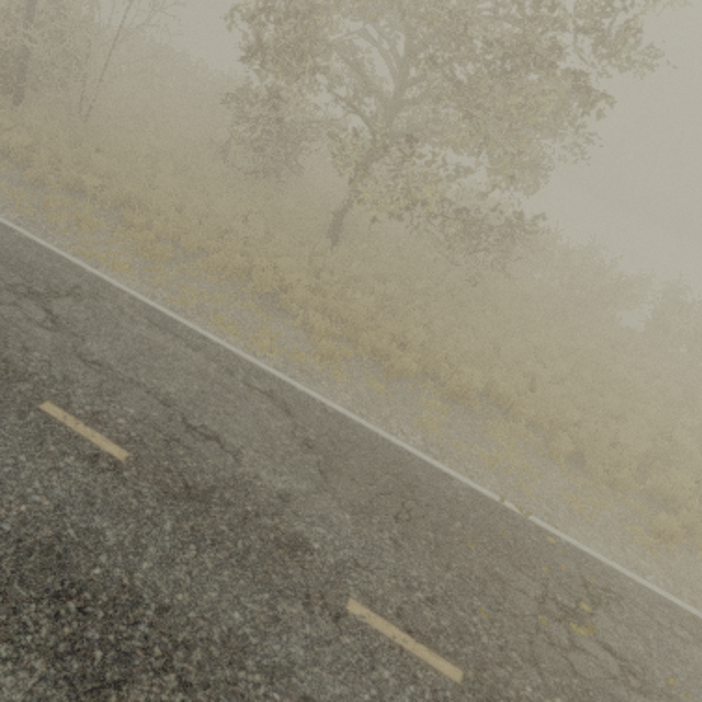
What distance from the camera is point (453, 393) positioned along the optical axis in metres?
13.0

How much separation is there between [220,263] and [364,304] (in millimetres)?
3645

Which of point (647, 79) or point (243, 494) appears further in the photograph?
point (647, 79)

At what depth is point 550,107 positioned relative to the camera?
432 inches

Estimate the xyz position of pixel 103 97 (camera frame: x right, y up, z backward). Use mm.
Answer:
(-9983, 10196, -22387)

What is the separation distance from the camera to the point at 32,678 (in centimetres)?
572

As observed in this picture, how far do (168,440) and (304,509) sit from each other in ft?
7.23

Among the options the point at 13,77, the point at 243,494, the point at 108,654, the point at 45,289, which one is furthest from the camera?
the point at 13,77

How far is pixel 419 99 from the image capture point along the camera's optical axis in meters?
15.6

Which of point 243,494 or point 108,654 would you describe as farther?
point 243,494

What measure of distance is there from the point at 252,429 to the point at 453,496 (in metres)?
3.47

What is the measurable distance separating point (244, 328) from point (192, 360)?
6.74ft

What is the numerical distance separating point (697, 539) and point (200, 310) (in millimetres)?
10419

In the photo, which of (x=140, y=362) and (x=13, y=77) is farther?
(x=13, y=77)

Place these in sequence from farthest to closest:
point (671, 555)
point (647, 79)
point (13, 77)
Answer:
point (647, 79)
point (13, 77)
point (671, 555)

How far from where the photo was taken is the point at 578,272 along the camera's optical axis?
2075 cm

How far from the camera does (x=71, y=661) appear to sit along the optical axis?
5.96 meters

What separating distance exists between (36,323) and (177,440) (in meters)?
3.41

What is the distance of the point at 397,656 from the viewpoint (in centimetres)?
736

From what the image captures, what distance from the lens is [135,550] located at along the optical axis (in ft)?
23.3

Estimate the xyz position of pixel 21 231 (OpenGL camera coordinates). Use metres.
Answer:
(-7.04, 2.55, -11.97)

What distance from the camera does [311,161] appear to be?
23.6m

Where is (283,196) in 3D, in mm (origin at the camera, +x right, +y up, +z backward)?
(-2279, 5193, -19373)
